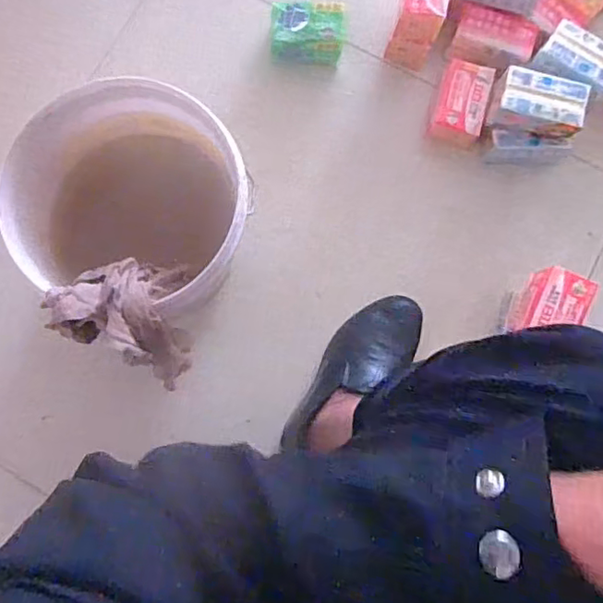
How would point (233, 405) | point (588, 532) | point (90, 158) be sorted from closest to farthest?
point (588, 532)
point (90, 158)
point (233, 405)

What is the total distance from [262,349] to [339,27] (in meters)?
0.485

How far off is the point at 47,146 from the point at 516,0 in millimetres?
662

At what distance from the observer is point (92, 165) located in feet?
2.276

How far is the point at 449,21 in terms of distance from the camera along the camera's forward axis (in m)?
0.855

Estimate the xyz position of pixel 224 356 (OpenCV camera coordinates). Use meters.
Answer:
(-0.113, 0.080, 0.862)

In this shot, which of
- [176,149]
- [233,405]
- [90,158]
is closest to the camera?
[90,158]

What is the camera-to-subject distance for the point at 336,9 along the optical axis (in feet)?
2.714

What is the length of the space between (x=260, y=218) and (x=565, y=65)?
1.525ft

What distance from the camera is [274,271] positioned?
91.0 centimetres

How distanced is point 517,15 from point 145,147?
0.566 metres

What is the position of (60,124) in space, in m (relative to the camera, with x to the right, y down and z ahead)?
(-0.274, -0.201, 0.629)

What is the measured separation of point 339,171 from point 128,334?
0.499m

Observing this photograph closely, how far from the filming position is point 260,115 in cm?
87.7

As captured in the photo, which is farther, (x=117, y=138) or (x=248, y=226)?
(x=248, y=226)

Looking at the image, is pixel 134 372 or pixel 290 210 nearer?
pixel 134 372

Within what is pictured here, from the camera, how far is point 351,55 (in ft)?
2.895

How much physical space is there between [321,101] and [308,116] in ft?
0.103

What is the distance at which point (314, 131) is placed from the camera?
2.958 feet

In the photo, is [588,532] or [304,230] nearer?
[588,532]

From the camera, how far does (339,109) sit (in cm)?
90.0

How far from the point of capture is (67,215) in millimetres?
692

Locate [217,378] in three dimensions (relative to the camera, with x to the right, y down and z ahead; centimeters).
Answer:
(-12.2, 11.0, 84.9)
